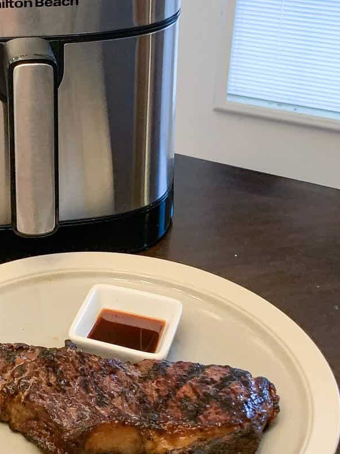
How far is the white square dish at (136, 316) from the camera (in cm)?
64.1
